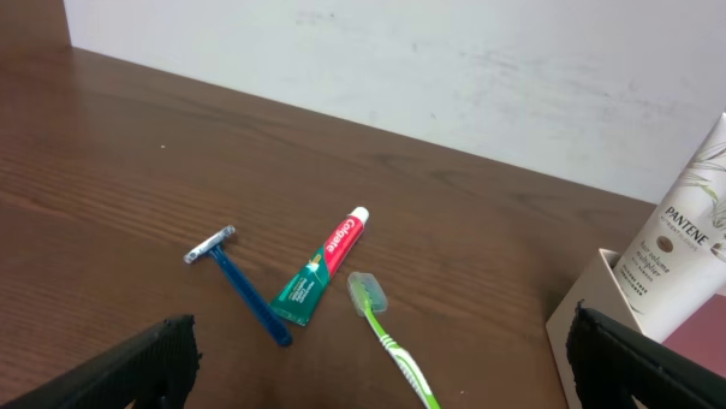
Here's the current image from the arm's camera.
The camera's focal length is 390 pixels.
- If the gripper moves left in the camera's view, relative to the red-and-green toothpaste tube at (296, 301) is it heading toward it or away from it?
A: toward it
B: away from it
- A: toward it
- If this photo were mirrored by mistake, on which side of the white Pantene tube at (691, 248) would the red-and-green toothpaste tube at (296, 301) appear, left or right?
A: right
B: left
- A: right
- If horizontal pixel positions are counted from the image's right edge, is the white Pantene tube at (691, 248)'s value smaller or larger than the gripper's?
A: smaller
B: larger
- A: smaller
